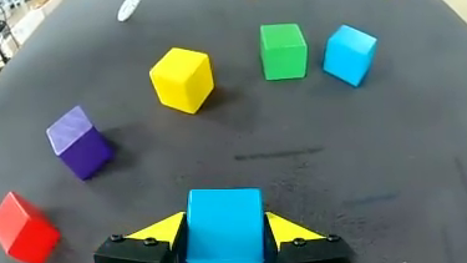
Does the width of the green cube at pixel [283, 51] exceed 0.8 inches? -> yep
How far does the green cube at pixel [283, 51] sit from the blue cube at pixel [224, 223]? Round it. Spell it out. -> five inches
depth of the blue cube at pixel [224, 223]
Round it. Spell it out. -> four inches
